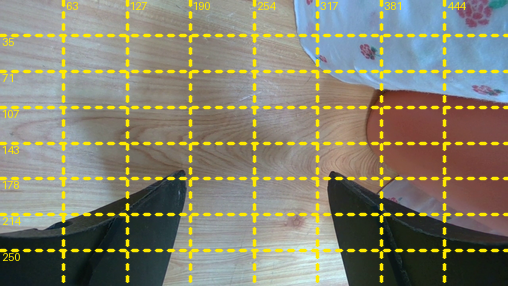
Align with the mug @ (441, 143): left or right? Right.
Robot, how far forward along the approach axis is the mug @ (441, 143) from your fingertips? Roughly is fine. 7 mm.
